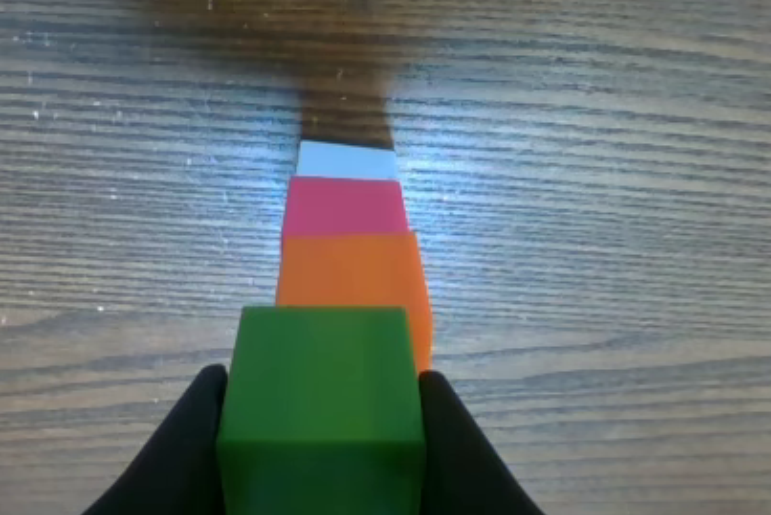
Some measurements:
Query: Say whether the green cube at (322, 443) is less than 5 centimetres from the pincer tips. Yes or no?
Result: yes
